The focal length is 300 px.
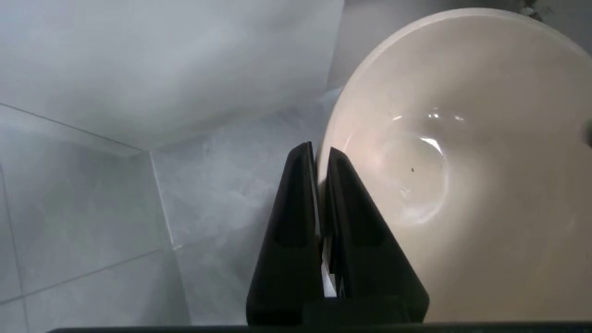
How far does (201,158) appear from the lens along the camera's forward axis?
71.5 centimetres

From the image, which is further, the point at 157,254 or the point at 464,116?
the point at 157,254

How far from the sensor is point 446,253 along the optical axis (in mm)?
158

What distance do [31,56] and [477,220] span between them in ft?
1.191

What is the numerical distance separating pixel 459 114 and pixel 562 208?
0.215 ft

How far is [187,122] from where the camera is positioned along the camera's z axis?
53.7cm

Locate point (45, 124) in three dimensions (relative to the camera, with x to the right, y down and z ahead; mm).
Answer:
(-322, -59, 387)

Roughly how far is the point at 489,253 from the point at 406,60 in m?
0.107

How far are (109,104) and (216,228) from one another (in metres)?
0.392

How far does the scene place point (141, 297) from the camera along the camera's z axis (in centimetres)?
54.6

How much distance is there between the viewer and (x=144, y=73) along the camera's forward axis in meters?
0.344

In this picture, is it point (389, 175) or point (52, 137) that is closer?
point (389, 175)

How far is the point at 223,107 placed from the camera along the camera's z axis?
521 millimetres

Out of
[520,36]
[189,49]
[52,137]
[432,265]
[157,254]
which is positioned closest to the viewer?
[520,36]

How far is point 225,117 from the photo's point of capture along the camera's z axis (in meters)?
0.571

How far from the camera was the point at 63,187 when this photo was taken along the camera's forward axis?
1.393 ft

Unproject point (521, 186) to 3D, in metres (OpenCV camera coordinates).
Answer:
(0.118, 0.009, 0.155)

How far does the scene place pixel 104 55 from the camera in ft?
0.948

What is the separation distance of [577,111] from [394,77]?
84mm

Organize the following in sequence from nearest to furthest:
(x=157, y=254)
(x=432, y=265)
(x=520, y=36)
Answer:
1. (x=520, y=36)
2. (x=432, y=265)
3. (x=157, y=254)

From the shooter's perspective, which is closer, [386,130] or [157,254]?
[386,130]

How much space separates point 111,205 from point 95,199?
1.59 inches

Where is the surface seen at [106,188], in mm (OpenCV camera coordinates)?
(-328, 32, 524)
